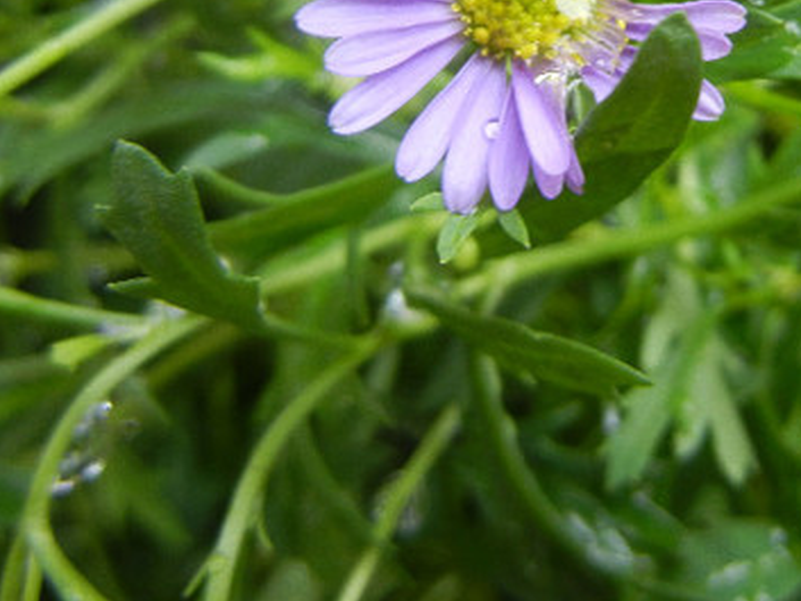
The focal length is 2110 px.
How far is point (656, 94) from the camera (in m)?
0.101
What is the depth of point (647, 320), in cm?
13.7
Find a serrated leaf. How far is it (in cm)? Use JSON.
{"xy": [534, 350], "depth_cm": 11.3}
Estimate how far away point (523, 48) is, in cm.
11.7
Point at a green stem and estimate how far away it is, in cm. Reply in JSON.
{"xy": [37, 69], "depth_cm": 12.8}
